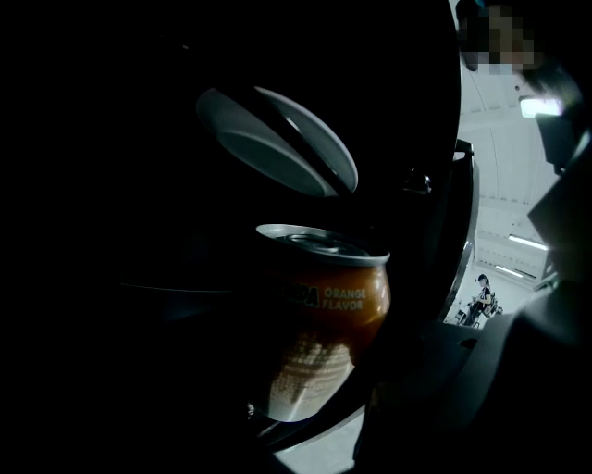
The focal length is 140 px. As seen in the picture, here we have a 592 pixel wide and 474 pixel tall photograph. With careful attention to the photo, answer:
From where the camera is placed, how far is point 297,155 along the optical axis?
0.307ft

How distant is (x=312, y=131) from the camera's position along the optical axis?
2.92 inches

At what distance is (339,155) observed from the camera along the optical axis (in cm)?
9.2

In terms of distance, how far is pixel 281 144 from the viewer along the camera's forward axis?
0.09 m

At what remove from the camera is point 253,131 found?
0.251 feet

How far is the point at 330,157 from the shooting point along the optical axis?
93 mm

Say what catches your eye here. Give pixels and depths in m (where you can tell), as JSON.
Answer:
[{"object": "orange aluminium drink can", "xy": [323, 315]}, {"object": "pale shallow dish", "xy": [277, 139], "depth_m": 0.080}]

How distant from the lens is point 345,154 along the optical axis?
9.1 cm
